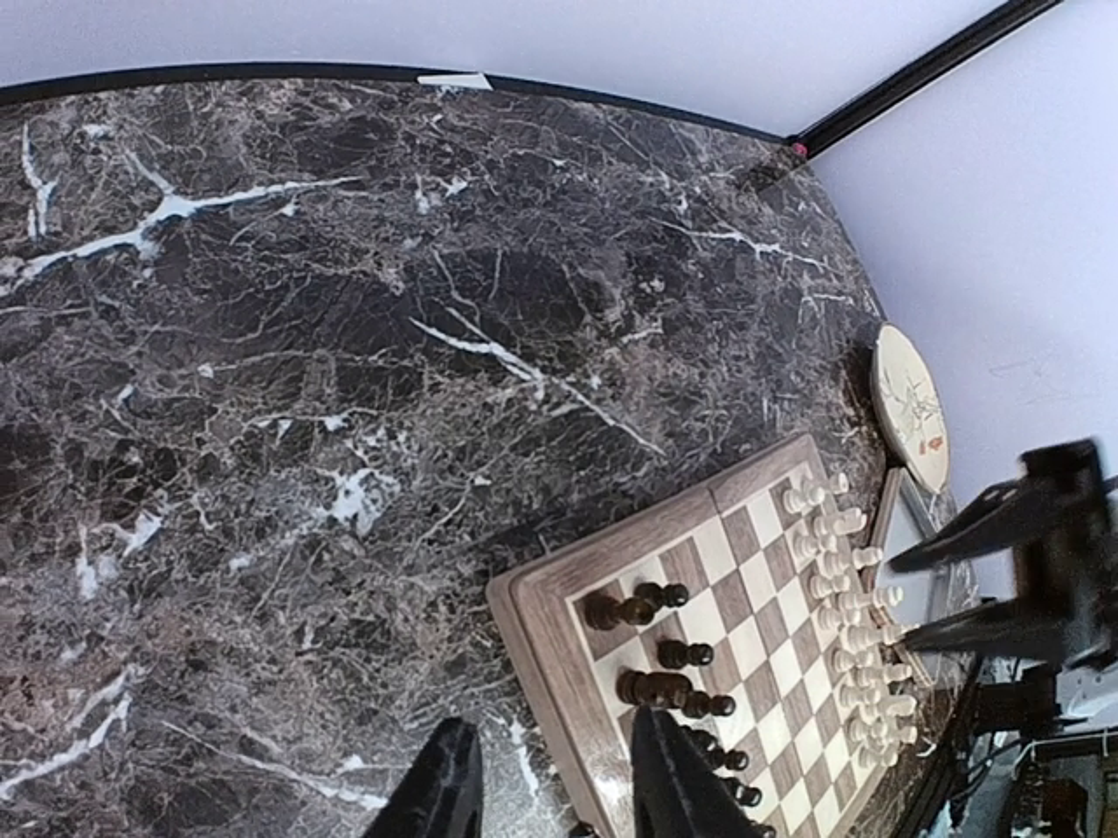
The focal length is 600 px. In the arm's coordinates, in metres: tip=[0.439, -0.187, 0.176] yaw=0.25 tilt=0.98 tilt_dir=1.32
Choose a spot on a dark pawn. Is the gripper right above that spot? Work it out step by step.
Dark pawn: at (673, 653)
Spot straight below the gripper: (328, 686)
Gap right in the image: about 0.158 m
Gap up in the image: about 0.014 m
Image right, in the arm's axes = (cos(yaw), sin(yaw)) = (cos(0.25), sin(0.25)) = (0.969, 0.247)
Image up, in the arm's axes = (-sin(yaw), cos(yaw)) = (-0.247, 0.969)
Move = gap right * image right + gap up * image up = 0.158 * (0.969, 0.247) + 0.014 * (-0.247, 0.969) = (0.150, 0.053) m
New position = tip + move = (0.439, -0.187) + (0.150, 0.053) = (0.589, -0.134) m
Distance to move = sqrt(0.150^2 + 0.053^2) = 0.159 m
Lined up (within 0.02 m)? 0.159 >= 0.02, so no
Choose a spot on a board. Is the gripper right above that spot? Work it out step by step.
Board: at (720, 540)
Spot straight below the gripper: (328, 686)
Gap right in the image: about 0.208 m
Gap up in the image: about 0.077 m
Image right, in the arm's axes = (cos(yaw), sin(yaw)) = (cos(0.25), sin(0.25)) = (0.969, 0.247)
Image up, in the arm's axes = (-sin(yaw), cos(yaw)) = (-0.247, 0.969)
Move = gap right * image right + gap up * image up = 0.208 * (0.969, 0.247) + 0.077 * (-0.247, 0.969) = (0.183, 0.126) m
New position = tip + move = (0.439, -0.187) + (0.183, 0.126) = (0.622, -0.061) m
Distance to move = sqrt(0.183^2 + 0.126^2) = 0.222 m
Lined up (within 0.02 m)? 0.222 >= 0.02, so no
